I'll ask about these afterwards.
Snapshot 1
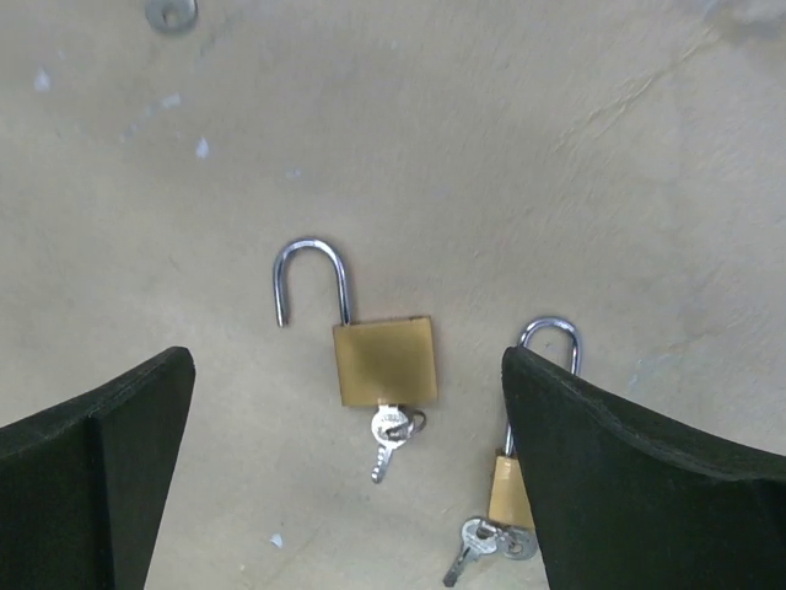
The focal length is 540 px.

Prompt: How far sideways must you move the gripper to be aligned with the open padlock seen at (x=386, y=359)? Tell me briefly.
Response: Close to 1.4 centimeters right.

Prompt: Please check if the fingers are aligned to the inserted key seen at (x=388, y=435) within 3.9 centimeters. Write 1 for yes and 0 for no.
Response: 0

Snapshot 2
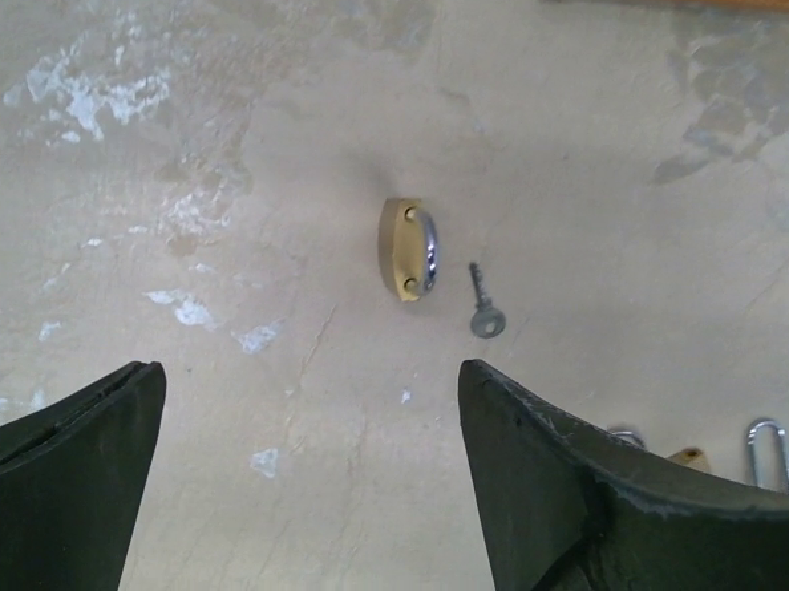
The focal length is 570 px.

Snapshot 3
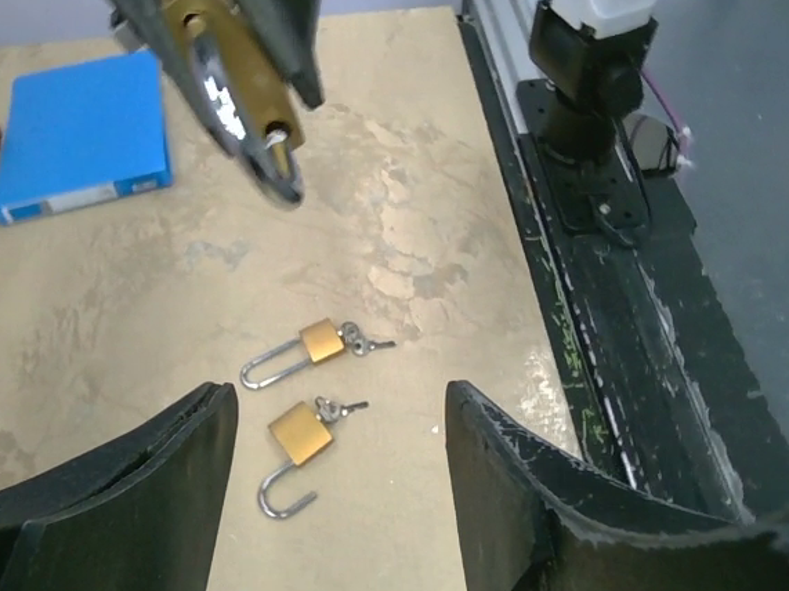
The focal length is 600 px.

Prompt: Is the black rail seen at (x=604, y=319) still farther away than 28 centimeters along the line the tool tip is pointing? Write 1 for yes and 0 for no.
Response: 0

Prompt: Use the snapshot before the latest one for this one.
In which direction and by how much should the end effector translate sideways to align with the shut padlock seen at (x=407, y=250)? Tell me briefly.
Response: 3.9 centimeters right, roughly.

